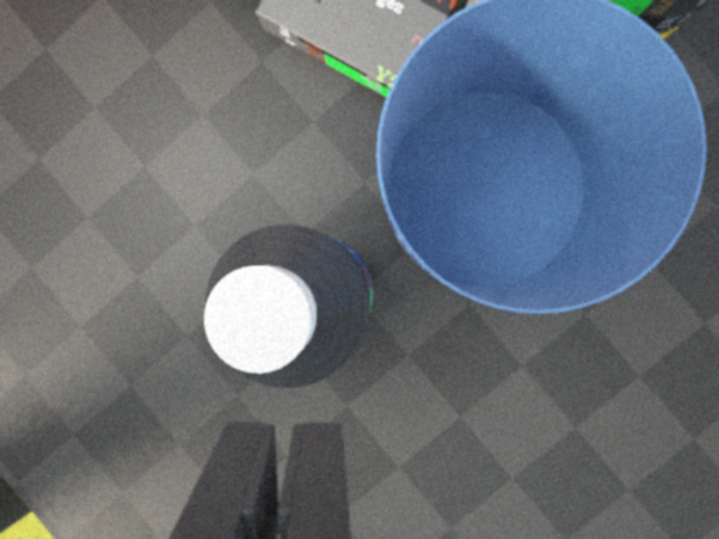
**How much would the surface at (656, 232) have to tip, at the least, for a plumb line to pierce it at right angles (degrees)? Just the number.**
88

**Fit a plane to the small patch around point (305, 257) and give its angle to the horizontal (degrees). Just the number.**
56

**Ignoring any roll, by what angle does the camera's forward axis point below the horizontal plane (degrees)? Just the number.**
87

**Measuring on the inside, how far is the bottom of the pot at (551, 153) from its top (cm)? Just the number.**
9

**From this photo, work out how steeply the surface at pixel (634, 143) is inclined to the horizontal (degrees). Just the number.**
88

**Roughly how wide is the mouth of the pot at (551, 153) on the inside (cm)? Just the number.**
11

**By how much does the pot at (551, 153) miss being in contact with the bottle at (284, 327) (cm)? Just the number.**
2

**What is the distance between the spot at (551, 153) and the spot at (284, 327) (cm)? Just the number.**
18

